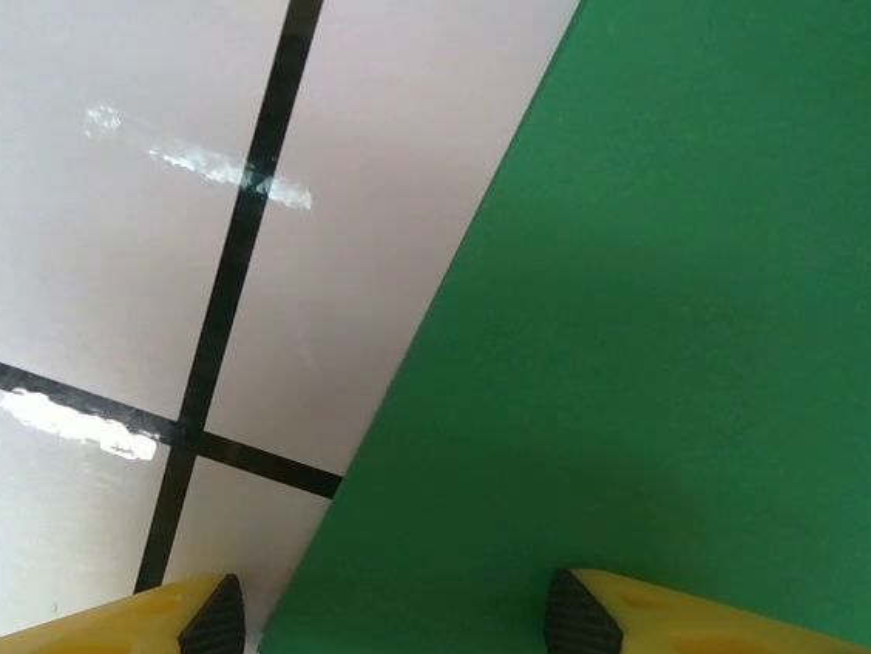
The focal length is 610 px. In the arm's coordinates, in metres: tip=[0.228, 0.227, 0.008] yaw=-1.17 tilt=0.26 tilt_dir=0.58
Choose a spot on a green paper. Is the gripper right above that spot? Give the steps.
Green paper: pixel (633, 393)
Where the gripper would land: (397, 603)
Offset right in the picture ≈ 0.033 m
Offset up in the picture ≈ 0.033 m
Picture right, in the arm's axes = (cos(yaw), sin(yaw)) = (cos(-1.17), sin(-1.17)) = (0.390, -0.921)
Picture up, in the arm's axes = (-sin(yaw), cos(yaw)) = (0.921, 0.390)
Move = offset right × picture right + offset up × picture up = 0.033 × (0.390, -0.921) + 0.033 × (0.921, 0.390) = (0.043, -0.018) m
Goal = tip + move = (0.228, 0.227) + (0.043, -0.018) = (0.271, 0.209) m
Length of the move = √(0.043² + (-0.018)²) = 0.047 m
Lined up (within 0.02 m)? 0.047 ≥ 0.02, so no
